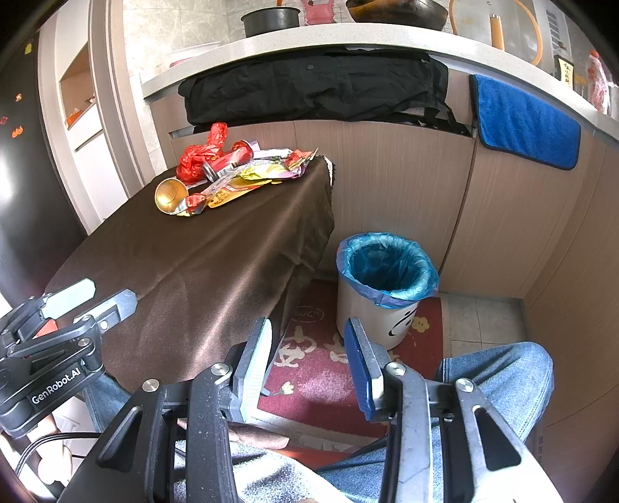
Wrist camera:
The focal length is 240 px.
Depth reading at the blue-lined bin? The camera is 66.8 cm from the blue-lined bin.
